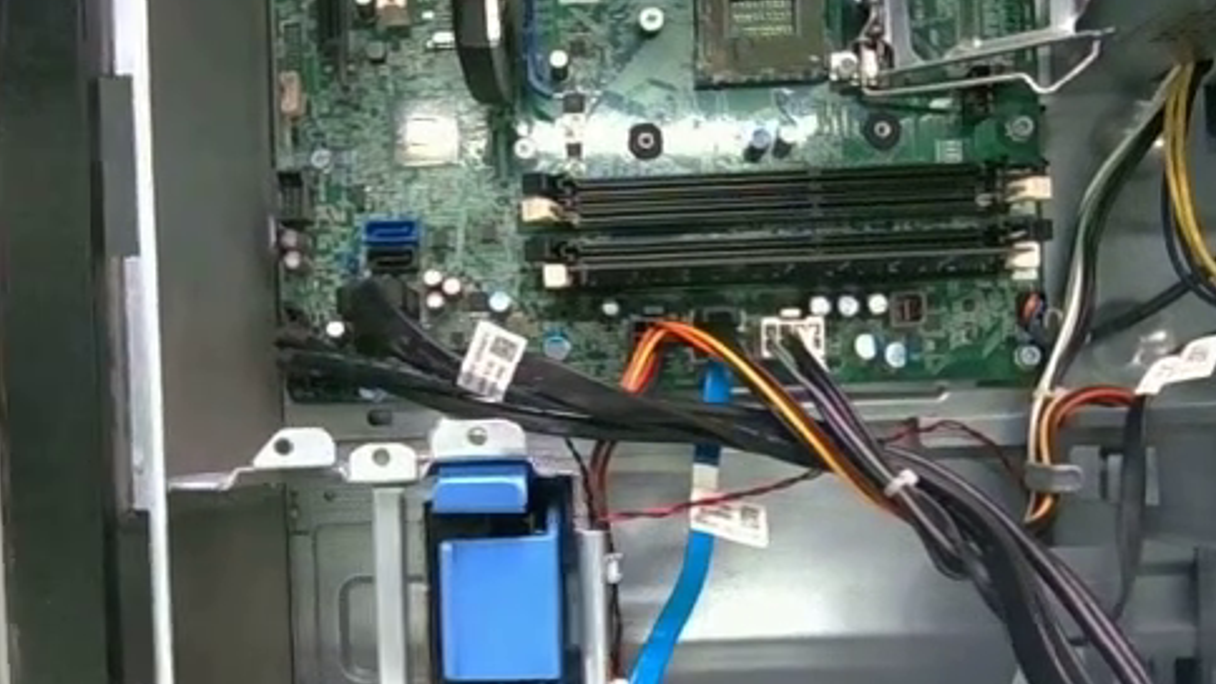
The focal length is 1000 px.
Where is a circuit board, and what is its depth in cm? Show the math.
Location: (674, 3)
Endpoints: (277, 111), (1038, 111)
Apparent size = 1038 - 277 = 761 px
Physical size ≈ 24.4 cm
Distance = focal length × physical size / apparent size = 1000 × 24.4 / 761 = 32.1 cm
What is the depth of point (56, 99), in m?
0.170
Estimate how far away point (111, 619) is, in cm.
17.2
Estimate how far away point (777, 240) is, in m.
0.309
